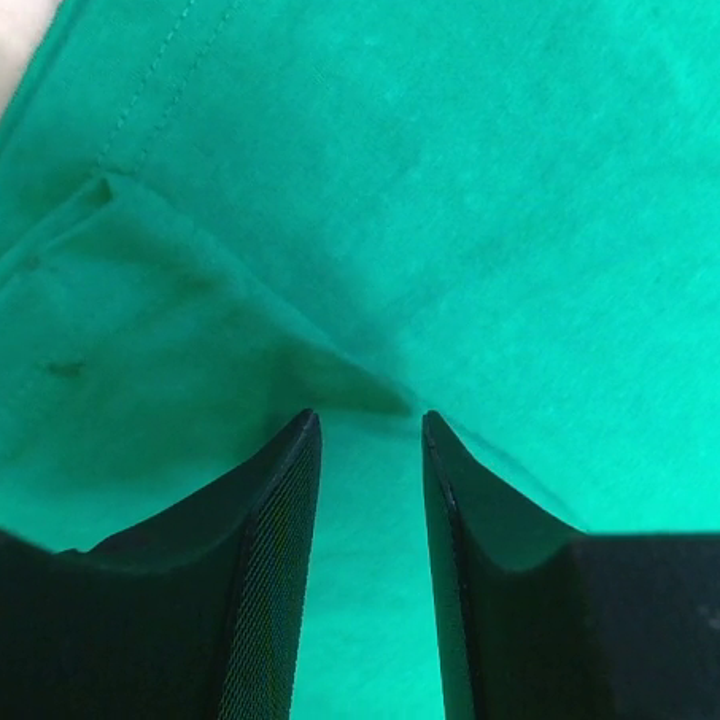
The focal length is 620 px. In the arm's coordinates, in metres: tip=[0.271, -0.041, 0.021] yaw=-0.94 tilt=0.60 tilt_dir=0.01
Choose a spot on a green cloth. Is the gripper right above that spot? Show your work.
Green cloth: at (565, 204)
Spot straight below the gripper: (359, 414)
Gap right in the image ≈ 0.053 m
Gap up in the image ≈ 0.048 m
Image right, in the arm's axes = (cos(yaw), sin(yaw)) = (cos(-0.94), sin(-0.94)) = (0.590, -0.808)
Image up, in the arm's axes = (-sin(yaw), cos(yaw)) = (0.808, 0.590)
Move = gap right × image right + gap up × image up = 0.053 × (0.590, -0.808) + 0.048 × (0.808, 0.590) = (0.070, -0.015) m
New position = tip + move = (0.271, -0.041) + (0.070, -0.015) = (0.341, -0.056) m
Distance to move = √(0.070² + (-0.015)²) = 0.072 m
Lined up (within 0.02 m)? 0.072 ≥ 0.02, so no
